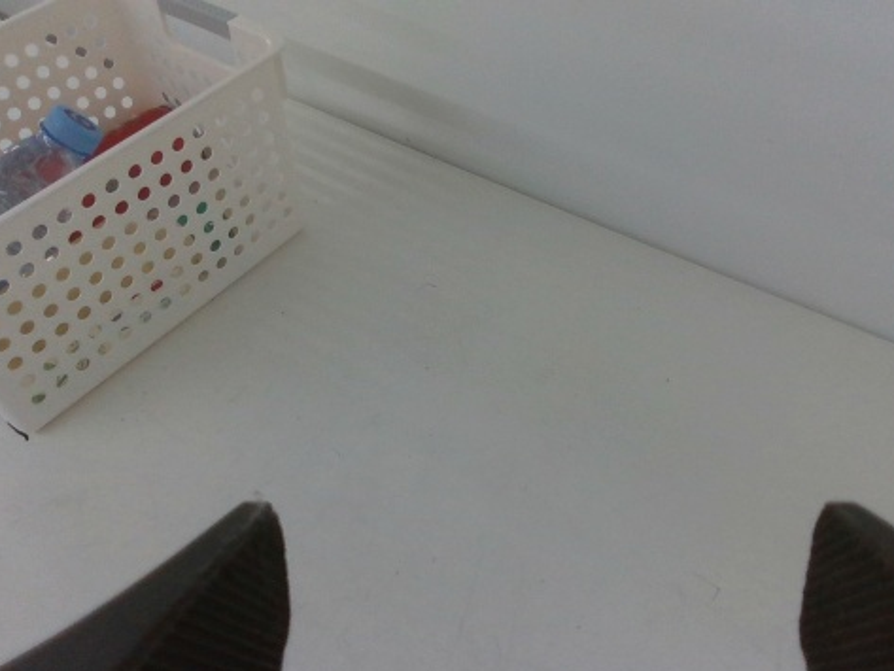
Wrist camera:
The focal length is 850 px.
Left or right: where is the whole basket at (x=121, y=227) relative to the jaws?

Relative to the end effector, the whole basket at (x=121, y=227) falls on the left.

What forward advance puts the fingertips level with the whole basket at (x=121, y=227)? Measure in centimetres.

Measured along the approach axis, the fingertips are short of the whole basket at (x=121, y=227) by 38.3 centimetres.

